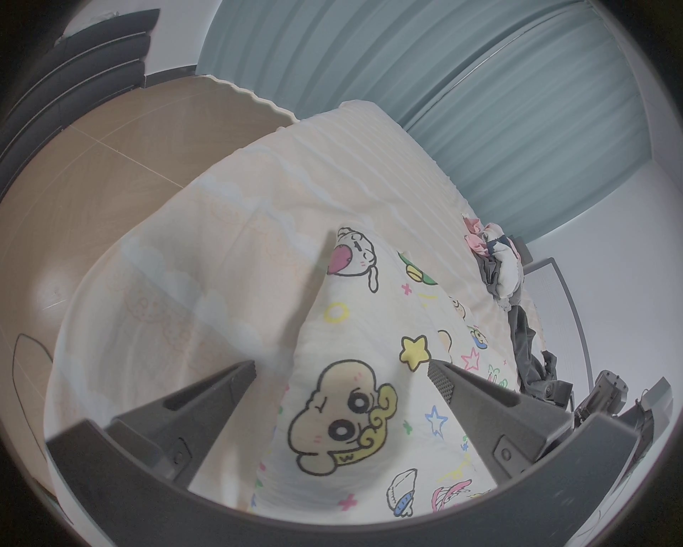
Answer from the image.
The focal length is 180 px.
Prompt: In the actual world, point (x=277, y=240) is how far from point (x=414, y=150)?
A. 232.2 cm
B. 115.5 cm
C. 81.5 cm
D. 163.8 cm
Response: C. 81.5 cm

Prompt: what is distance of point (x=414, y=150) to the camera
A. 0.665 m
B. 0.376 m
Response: A. 0.665 m

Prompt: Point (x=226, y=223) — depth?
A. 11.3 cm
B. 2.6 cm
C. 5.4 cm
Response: A. 11.3 cm

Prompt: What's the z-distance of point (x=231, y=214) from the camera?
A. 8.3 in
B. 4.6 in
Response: B. 4.6 in

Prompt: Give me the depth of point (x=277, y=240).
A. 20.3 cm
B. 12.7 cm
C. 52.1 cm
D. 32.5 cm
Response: B. 12.7 cm

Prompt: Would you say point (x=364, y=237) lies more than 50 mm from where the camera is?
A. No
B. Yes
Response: B. Yes

